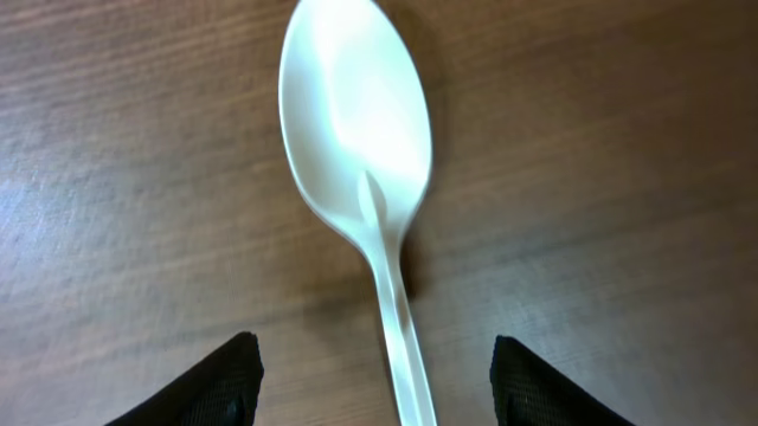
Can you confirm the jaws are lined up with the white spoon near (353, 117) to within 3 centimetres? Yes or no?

no

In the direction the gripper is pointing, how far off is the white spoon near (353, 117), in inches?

1.1 inches more.

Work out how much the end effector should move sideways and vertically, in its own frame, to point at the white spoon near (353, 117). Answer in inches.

The gripper should go 0.2 inches left and 2.1 inches up.

